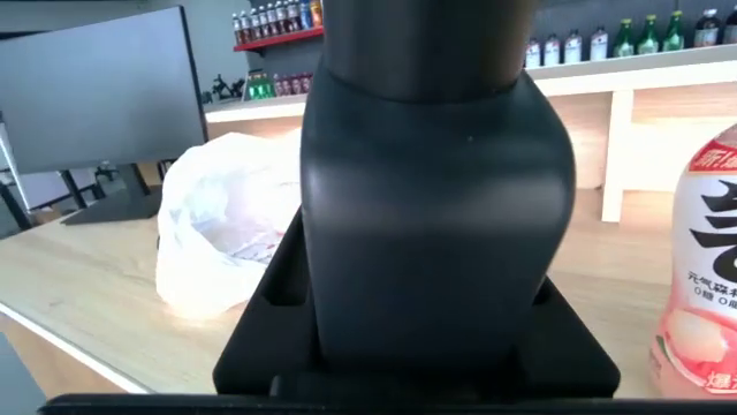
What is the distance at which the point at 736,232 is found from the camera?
0.568ft

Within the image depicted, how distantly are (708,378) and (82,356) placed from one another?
21.14 inches

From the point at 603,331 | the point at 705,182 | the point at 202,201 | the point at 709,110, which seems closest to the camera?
the point at 705,182

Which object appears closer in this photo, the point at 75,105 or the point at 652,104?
the point at 652,104

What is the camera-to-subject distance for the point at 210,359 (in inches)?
14.68

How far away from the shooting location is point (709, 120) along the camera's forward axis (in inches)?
17.14

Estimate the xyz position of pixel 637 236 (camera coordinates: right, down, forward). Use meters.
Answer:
(0.310, 0.034, 0.428)

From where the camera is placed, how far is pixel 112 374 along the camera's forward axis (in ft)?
1.222

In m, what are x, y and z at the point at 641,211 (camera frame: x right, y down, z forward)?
(0.345, 0.006, 0.469)

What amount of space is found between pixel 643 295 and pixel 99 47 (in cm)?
100.9

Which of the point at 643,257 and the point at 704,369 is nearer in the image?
the point at 704,369

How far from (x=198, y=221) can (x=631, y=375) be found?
560 mm

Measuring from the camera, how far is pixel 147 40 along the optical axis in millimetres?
761

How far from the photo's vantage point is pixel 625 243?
422mm

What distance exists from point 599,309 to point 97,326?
555mm

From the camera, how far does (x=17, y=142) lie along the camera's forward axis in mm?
894

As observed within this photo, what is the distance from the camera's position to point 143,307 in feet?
1.584
